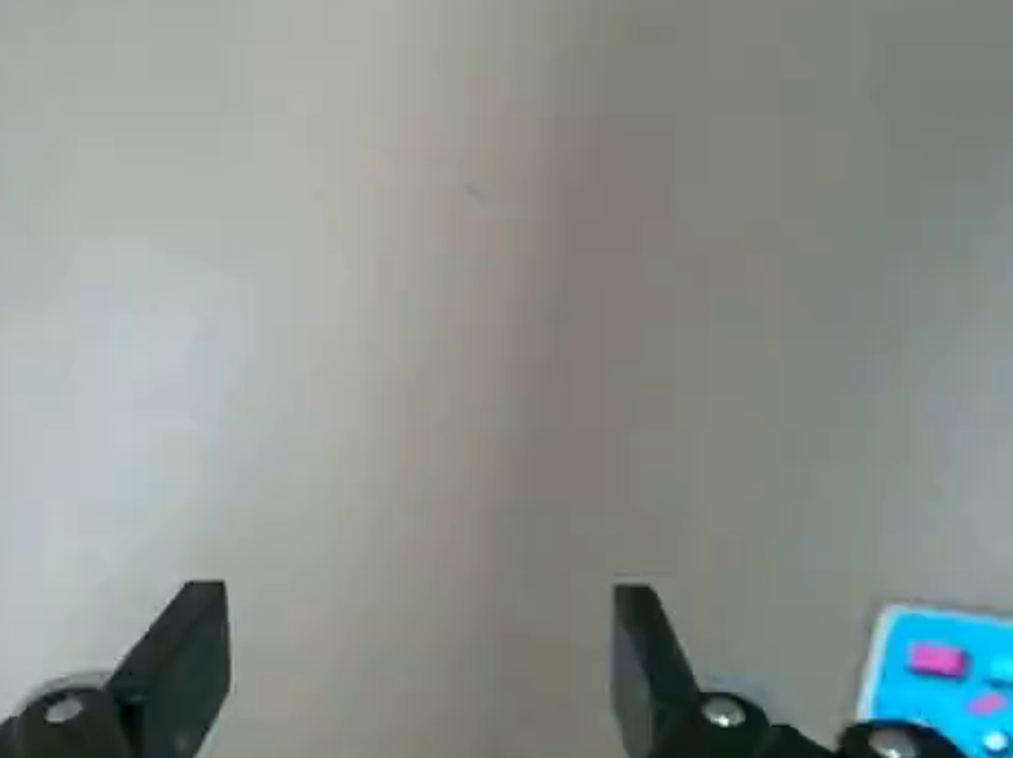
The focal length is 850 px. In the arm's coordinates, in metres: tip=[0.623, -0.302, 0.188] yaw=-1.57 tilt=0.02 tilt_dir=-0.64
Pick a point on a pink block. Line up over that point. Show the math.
Pink block: at (943, 662)
Where the gripper would land: (449, 412)
Error right in the picture ≈ 0.203 m
Error up in the picture ≈ -0.104 m
Picture right, in the arm's axes = (cos(yaw), sin(yaw)) = (cos(-1.57), sin(-1.57)) = (0.001, -1.000)
Picture up, in the arm's axes = (-sin(yaw), cos(yaw)) = (1.000, 0.001)
Move = error right × picture right + error up × picture up = 0.203 × (0.001, -1.000) + (-0.104) × (1.000, 0.001) = (-0.104, -0.203) m
Goal = tip + move = (0.623, -0.302) + (-0.104, -0.203) = (0.519, -0.505) m
Distance to move = √((-0.104)² + (-0.203)²) = 0.228 m
Lined up already (within 0.02 m)? 0.228 ≥ 0.02, so no
